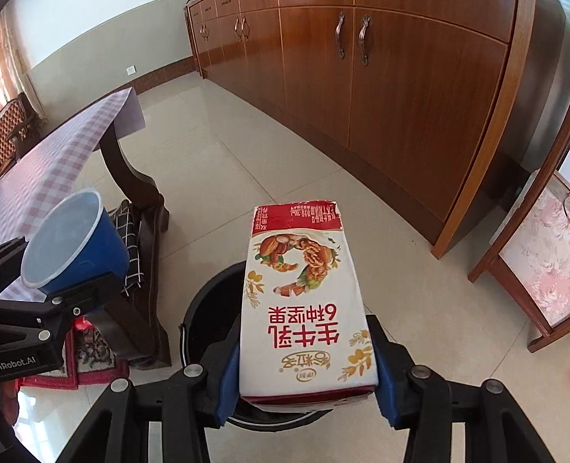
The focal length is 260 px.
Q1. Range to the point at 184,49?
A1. about 2.093 m

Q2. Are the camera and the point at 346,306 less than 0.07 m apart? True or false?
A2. false

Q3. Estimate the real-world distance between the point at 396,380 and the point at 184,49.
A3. about 3.028 m

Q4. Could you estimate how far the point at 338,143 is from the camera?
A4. about 0.836 m

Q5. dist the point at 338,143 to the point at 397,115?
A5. about 0.307 m

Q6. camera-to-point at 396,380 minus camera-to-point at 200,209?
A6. about -0.770 m

